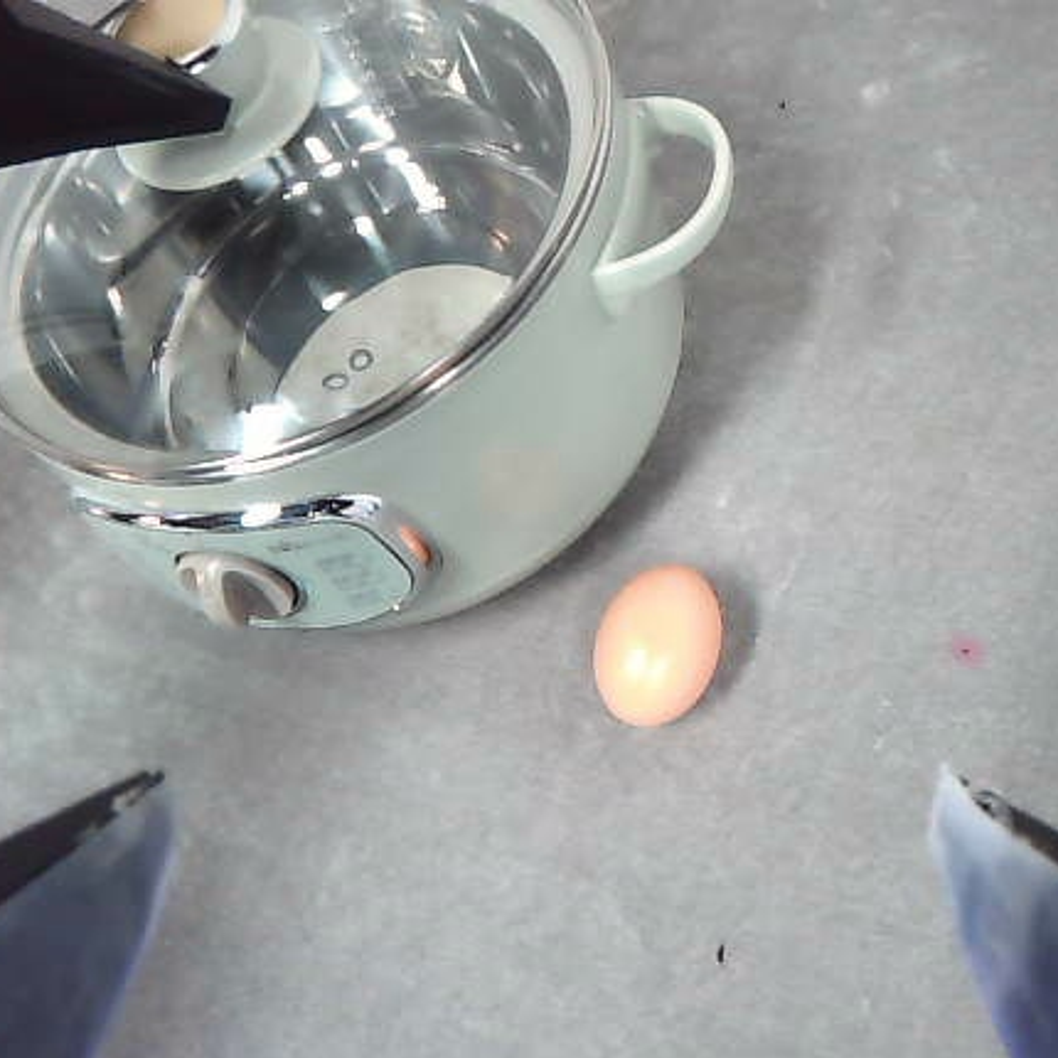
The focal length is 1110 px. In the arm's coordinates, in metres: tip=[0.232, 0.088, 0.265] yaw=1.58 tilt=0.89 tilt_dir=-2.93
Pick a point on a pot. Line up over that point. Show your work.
Pot: pixel (488, 471)
Going straight down, the gripper lands at: (757, 1044)
Error right in the image: about -0.067 m
Error up in the image: about 0.160 m
Image right, in the arm's axes = (cos(yaw), sin(yaw)) = (cos(1.58), sin(1.58)) = (-0.009, 1.000)
Image up, in the arm's axes = (-sin(yaw), cos(yaw)) = (-1.000, -0.009)
Move = error right * image right + error up * image up = -0.067 * (-0.009, 1.000) + 0.160 * (-1.000, -0.009) = (-0.159, -0.068) m
Target = tip + move = (0.232, 0.088) + (-0.159, -0.068) = (0.073, 0.020) m
Distance to move = sqrt((-0.159)^2 + (-0.068)^2) = 0.173 m
Already lined up (within 0.02 m)? 0.173 >= 0.02, so no
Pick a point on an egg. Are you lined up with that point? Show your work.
Egg: pixel (658, 645)
Going straight down, the gripper lands at: (757, 1044)
Error right in the image: about -0.022 m
Error up in the image: about 0.119 m
Image right, in the arm's axes = (cos(yaw), sin(yaw)) = (cos(1.58), sin(1.58)) = (-0.009, 1.000)
Image up, in the arm's axes = (-sin(yaw), cos(yaw)) = (-1.000, -0.009)
Move = error right * image right + error up * image up = -0.022 * (-0.009, 1.000) + 0.119 * (-1.000, -0.009) = (-0.119, -0.023) m
Target = tip + move = (0.232, 0.088) + (-0.119, -0.023) = (0.113, 0.065) m
Distance to move = sqrt((-0.119)^2 + (-0.023)^2) = 0.121 m
Lined up (within 0.02 m)? 0.121 >= 0.02, so no
